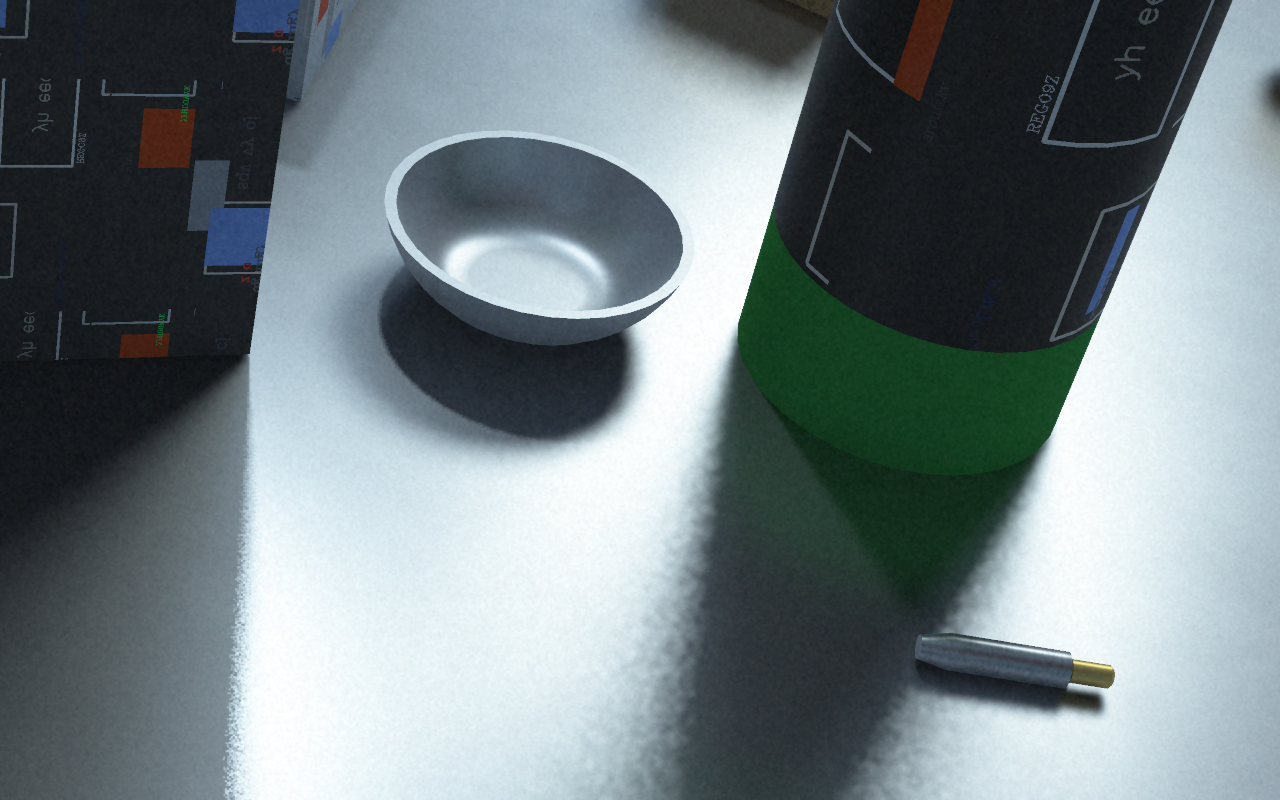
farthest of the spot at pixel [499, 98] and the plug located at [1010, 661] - the spot at pixel [499, 98]
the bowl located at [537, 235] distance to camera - 64.3cm
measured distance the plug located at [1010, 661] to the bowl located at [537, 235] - 17.8cm
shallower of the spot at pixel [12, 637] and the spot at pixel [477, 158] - the spot at pixel [12, 637]
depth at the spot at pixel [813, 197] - 58.5cm
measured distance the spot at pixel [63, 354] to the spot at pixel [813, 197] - 18.2cm
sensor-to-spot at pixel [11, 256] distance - 54.6cm
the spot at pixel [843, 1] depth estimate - 56.7cm
